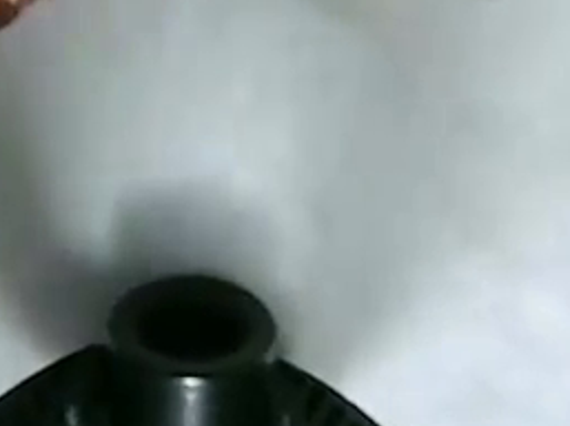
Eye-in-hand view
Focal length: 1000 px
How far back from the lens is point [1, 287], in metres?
0.125
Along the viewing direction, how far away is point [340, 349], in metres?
0.129
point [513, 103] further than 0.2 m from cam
No
